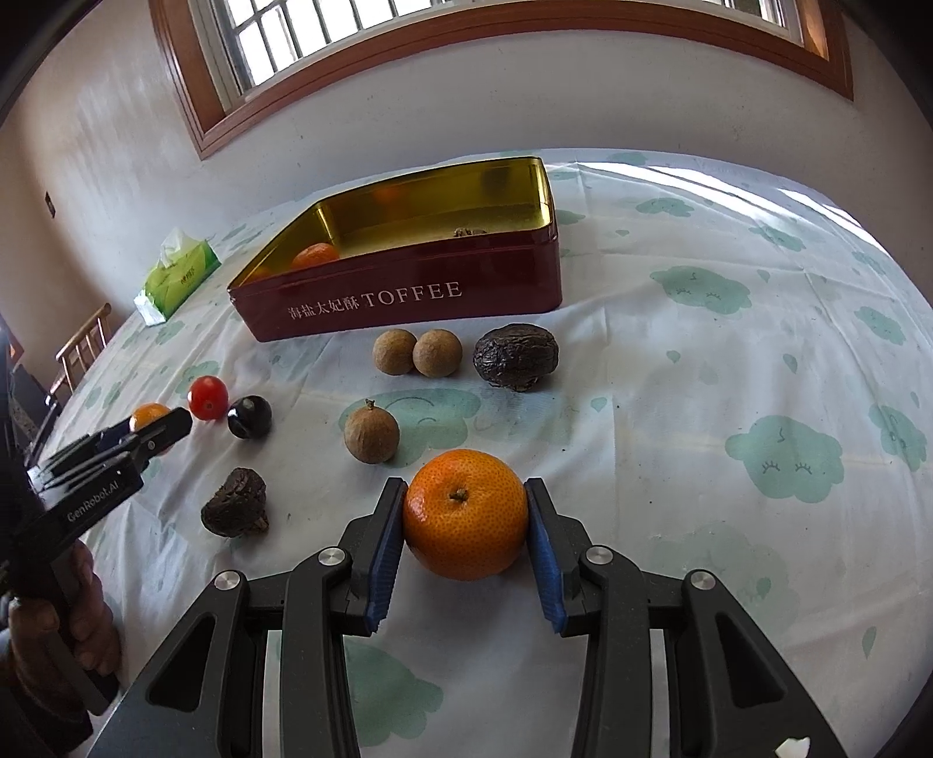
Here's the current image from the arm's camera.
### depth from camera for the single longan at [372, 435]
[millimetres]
142 millimetres.

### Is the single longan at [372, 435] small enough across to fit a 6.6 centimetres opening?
Yep.

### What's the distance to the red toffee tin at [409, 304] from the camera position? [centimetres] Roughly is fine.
21 centimetres.

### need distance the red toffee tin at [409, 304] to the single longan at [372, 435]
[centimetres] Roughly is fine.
9 centimetres.

